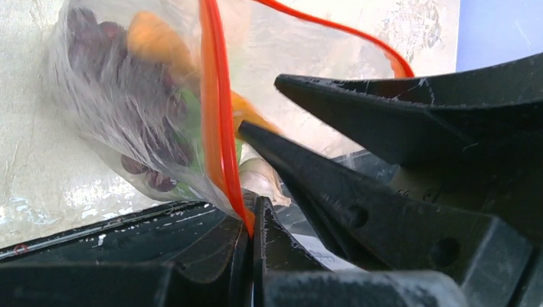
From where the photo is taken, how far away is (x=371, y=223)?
10.3cm

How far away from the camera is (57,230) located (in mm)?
291

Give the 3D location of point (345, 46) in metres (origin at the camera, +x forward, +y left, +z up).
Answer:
(0.476, -0.108, 0.156)

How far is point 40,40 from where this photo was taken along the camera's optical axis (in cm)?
26.0

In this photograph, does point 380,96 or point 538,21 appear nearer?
point 380,96

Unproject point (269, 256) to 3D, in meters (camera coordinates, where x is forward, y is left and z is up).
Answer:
(0.079, 0.001, -0.025)

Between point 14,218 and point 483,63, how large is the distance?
0.823 meters

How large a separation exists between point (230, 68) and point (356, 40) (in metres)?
0.222

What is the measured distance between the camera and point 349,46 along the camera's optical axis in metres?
0.480

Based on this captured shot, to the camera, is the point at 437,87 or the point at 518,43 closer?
the point at 437,87

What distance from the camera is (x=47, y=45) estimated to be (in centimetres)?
26.4

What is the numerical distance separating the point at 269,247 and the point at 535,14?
771 mm

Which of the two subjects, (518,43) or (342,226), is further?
(518,43)

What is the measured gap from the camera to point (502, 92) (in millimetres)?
97

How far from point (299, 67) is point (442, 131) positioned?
0.331m

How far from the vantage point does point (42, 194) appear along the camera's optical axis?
0.280 m

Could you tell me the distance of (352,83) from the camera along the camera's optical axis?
0.452ft

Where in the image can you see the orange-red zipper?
(212, 98)
